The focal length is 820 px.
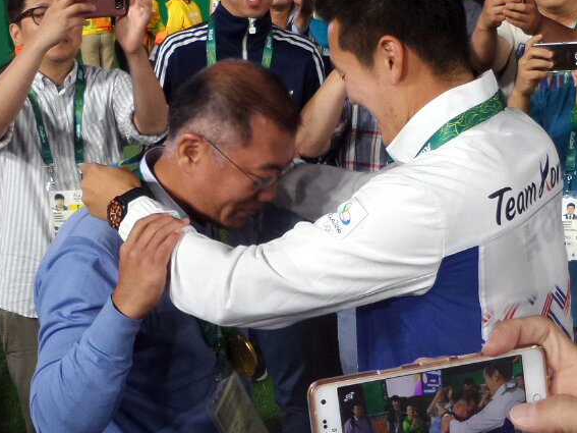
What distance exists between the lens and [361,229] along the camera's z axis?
137 cm

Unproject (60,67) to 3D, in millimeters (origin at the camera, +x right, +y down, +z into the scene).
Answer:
(-779, -508, 2807)

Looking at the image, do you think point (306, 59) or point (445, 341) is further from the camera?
point (306, 59)

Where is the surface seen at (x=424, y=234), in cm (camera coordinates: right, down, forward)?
(23, 3, 138)

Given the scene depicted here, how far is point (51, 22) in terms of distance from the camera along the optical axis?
8.05 feet

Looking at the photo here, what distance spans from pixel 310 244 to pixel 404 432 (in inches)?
13.6

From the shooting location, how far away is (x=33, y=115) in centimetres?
271

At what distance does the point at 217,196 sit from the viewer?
66.5 inches

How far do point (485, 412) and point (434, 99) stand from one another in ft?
1.95

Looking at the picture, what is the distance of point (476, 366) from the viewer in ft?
3.95

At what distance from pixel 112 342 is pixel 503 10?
1855 millimetres

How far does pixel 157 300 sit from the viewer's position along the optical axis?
4.51 ft

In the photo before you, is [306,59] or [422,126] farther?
[306,59]

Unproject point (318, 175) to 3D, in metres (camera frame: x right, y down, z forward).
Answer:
(0.07, -0.10, 2.08)

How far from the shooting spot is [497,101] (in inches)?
62.0

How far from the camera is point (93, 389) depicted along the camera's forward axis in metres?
1.35

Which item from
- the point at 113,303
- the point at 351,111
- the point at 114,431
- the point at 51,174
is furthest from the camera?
the point at 351,111

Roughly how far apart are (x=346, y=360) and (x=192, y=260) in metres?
1.32

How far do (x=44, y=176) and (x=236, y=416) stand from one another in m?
1.25

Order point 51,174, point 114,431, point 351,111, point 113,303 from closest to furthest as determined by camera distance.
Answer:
point 113,303 → point 114,431 → point 51,174 → point 351,111

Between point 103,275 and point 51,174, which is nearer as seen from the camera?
point 103,275

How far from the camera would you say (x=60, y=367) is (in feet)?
4.62

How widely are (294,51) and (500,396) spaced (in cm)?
231
